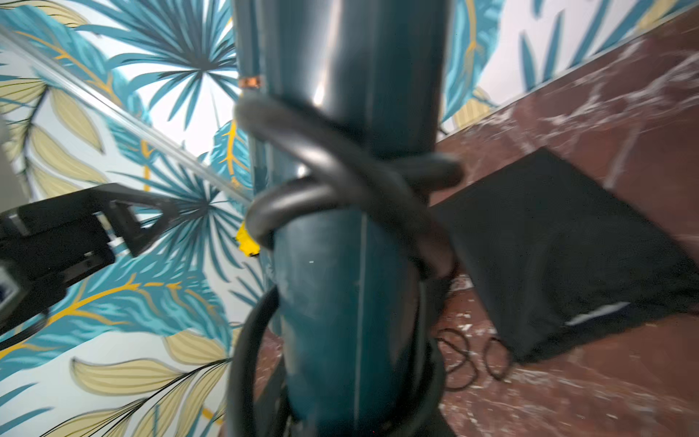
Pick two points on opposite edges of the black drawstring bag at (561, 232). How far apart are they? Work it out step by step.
Real size ~ 24.8 cm
Edge pixels: (524, 157), (612, 333)
Apparent size = sqrt((612 - 524)**2 + (333 - 157)**2) = 197 px
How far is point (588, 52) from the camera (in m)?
0.447
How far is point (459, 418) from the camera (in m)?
0.061
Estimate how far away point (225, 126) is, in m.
0.697
